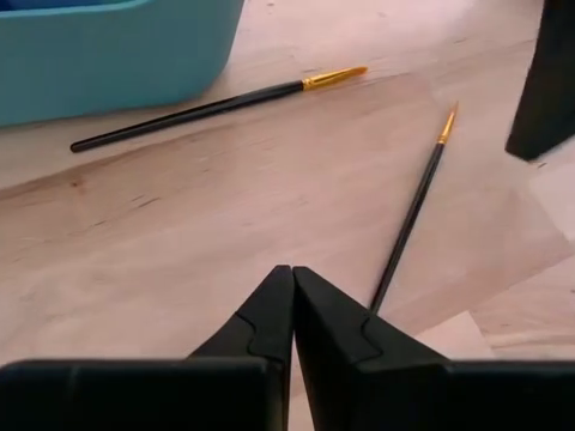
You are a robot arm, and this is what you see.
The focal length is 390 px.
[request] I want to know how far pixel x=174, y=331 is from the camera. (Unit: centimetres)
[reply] The depth is 16.4 centimetres.
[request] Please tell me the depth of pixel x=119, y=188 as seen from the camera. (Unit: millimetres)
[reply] Around 183 millimetres.
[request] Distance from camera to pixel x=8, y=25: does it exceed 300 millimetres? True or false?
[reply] false
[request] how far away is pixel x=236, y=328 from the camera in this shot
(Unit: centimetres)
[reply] The camera is 6.9 centimetres from pixel x=236, y=328.
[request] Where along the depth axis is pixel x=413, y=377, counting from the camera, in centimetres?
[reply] It's about 4.0 centimetres away.
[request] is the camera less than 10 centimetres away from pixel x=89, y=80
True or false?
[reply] false
